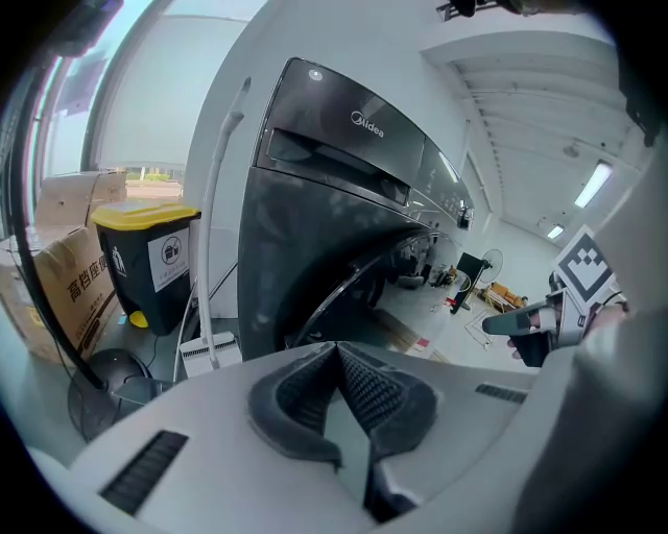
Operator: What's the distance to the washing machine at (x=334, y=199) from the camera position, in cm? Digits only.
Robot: 16.5
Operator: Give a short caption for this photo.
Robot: Gripper facing a dark Midea washing machine
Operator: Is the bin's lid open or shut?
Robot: shut
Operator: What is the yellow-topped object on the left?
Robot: a trash bin
